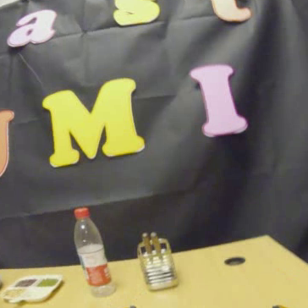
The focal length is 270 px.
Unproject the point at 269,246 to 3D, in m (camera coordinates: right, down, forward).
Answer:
(0.329, 0.307, 0.696)

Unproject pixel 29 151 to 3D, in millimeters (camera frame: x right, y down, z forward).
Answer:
(-490, -28, 991)

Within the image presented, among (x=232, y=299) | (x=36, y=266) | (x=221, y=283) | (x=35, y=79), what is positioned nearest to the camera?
(x=232, y=299)

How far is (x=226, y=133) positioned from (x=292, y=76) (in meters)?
0.40

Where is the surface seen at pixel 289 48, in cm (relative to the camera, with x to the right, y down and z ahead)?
(54.6, -54.7, 99.0)

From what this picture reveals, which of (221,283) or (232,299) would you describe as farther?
(221,283)

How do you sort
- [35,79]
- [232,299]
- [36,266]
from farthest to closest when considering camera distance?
[35,79] > [36,266] > [232,299]

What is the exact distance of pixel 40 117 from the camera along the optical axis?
1.01m

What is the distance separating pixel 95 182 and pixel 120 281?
1.469 feet

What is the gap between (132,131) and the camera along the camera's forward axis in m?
1.01

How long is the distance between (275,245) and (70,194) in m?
0.73

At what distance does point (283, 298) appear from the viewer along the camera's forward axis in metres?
0.38

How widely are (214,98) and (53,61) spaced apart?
70.1 centimetres

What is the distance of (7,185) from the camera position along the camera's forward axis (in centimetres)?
95.9

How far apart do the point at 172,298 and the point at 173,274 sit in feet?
0.25

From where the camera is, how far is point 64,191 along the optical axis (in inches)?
38.03

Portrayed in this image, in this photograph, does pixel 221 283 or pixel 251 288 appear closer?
pixel 251 288

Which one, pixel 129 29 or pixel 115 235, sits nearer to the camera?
pixel 115 235

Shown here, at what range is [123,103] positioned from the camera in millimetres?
1024

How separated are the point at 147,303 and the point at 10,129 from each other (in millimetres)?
912

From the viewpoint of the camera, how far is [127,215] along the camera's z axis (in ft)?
3.13

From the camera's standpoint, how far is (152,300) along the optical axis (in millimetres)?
482

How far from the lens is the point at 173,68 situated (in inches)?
41.21
